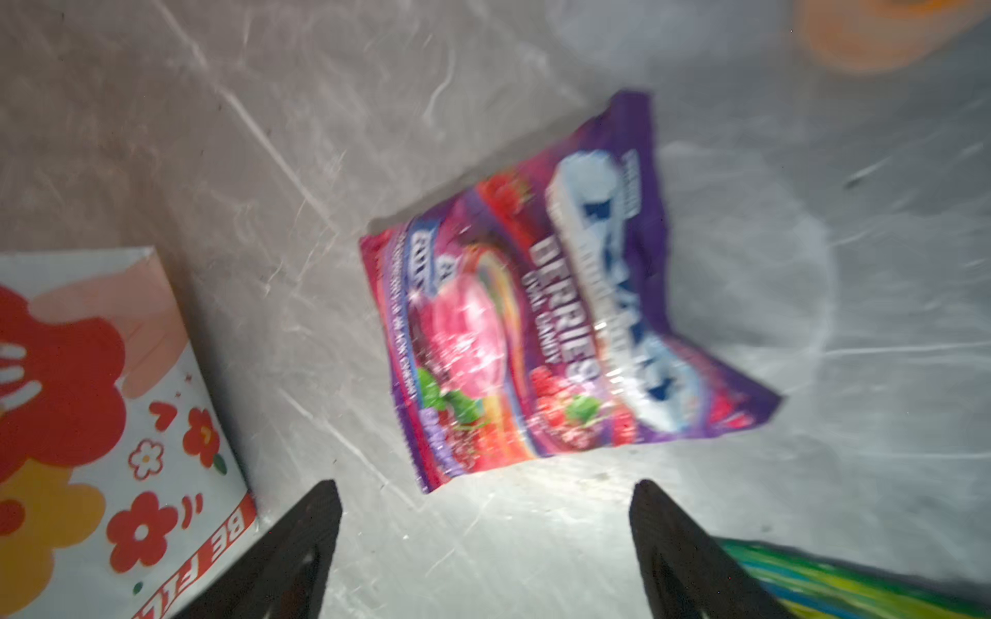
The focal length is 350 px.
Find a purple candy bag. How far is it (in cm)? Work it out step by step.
Pixel: (542, 362)
Opposite edges: (486, 179), (602, 445)
Span in the image = √((602 - 486)² + (445 - 179)²) = 290 px
Actual span ≈ 11.5 cm
Depth = focal length · actual span / span in the image = 350 · 11.5 / 290 = 13.9 cm
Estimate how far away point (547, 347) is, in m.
0.143
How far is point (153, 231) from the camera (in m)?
0.273
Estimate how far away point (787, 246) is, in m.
0.138
